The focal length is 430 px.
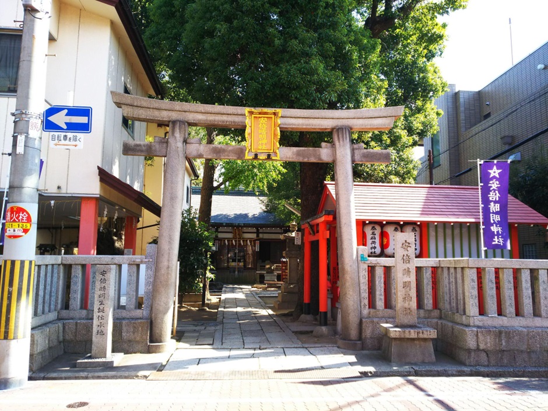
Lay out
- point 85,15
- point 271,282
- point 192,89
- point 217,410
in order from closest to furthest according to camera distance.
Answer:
point 217,410
point 85,15
point 192,89
point 271,282

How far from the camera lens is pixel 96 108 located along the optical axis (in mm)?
11180

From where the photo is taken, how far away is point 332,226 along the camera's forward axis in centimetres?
1255

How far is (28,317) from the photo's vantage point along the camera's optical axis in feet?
20.9

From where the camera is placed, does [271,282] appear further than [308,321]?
Yes

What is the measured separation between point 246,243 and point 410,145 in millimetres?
14433

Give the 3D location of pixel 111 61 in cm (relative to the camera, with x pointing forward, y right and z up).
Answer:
(1171, -440, 390)

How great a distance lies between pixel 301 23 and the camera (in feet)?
39.9

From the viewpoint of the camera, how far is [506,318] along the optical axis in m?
8.08

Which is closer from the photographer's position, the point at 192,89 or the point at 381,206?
the point at 381,206

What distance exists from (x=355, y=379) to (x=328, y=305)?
568 cm

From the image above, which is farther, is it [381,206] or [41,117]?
[381,206]

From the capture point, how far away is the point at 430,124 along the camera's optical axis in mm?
19047

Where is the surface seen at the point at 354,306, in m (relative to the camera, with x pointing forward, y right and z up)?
(8.84, 1.65, -2.05)

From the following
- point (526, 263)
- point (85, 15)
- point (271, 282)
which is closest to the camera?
point (526, 263)

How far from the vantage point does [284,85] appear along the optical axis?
1160 cm

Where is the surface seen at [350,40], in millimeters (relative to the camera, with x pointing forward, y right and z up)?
(12375, 2190, 4704)

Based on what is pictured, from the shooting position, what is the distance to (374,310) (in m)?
8.98

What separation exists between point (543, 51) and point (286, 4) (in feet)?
39.3

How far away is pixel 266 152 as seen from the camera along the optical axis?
9.34 meters

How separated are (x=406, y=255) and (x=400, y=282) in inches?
20.4

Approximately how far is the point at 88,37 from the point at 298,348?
9.42m

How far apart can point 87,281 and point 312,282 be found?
628cm
